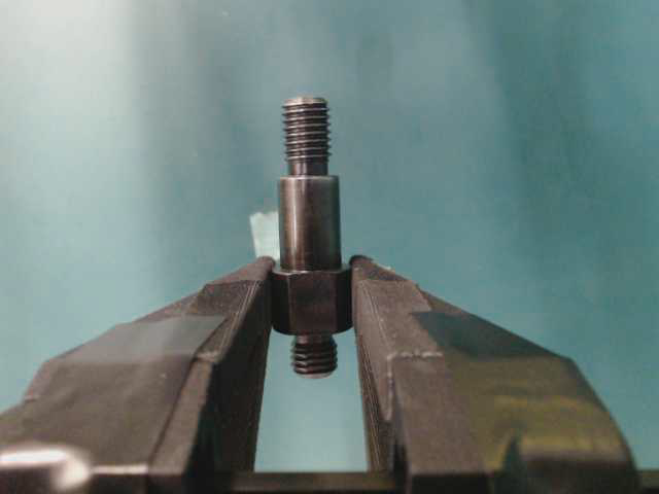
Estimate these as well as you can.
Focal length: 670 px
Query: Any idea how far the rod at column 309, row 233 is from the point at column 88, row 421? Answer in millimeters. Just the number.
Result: 86
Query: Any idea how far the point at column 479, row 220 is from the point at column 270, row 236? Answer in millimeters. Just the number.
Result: 67
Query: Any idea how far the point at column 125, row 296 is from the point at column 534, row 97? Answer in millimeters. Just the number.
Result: 147
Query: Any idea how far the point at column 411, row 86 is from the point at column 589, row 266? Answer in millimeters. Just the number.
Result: 80
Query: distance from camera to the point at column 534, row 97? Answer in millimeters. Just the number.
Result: 214
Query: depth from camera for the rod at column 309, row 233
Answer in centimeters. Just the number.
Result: 14.6
